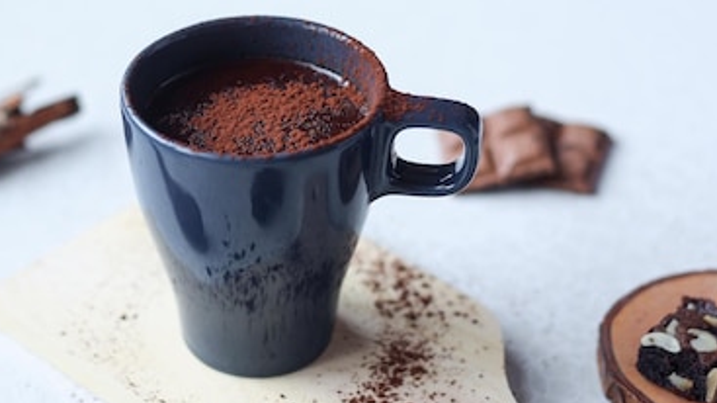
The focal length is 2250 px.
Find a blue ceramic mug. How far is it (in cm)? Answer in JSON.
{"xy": [274, 200], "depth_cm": 68.8}
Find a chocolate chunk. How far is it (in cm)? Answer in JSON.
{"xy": [536, 153], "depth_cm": 82.7}
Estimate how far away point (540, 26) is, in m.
0.946
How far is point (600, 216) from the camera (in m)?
0.822
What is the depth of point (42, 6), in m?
0.960
